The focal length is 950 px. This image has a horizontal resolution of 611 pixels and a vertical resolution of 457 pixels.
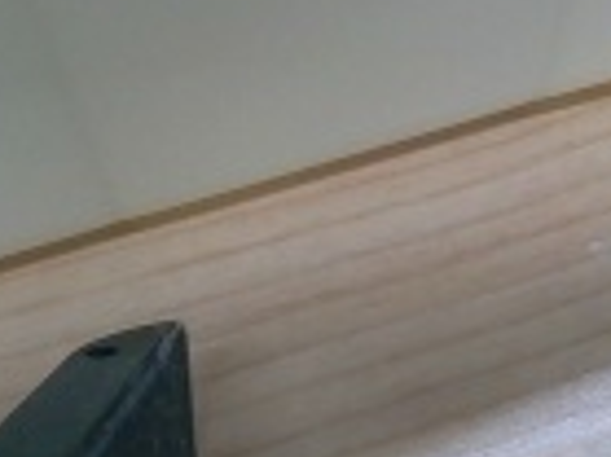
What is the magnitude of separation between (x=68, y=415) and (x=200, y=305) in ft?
0.147

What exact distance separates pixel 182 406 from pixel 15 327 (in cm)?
3.8

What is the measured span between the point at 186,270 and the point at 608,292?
0.053 meters

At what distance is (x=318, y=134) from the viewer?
0.385 feet

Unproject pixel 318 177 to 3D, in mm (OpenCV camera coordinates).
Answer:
(2, -6, 129)

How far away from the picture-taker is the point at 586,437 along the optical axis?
10.6 centimetres

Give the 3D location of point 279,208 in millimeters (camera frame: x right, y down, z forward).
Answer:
(-3, -2, 126)

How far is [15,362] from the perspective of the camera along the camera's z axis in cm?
11.6

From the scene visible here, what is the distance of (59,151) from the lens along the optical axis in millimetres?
105

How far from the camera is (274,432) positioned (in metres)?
0.109

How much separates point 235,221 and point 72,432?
57 mm

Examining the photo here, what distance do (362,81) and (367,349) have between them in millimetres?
32

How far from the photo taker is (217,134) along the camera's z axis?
11.2cm

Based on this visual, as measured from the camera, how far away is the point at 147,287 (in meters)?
0.121

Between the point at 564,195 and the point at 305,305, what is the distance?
0.124 ft

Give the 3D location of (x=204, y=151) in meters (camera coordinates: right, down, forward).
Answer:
(-0.011, -0.009, 0.113)

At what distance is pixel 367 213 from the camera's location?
0.411ft

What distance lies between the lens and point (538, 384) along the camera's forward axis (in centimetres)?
11.0
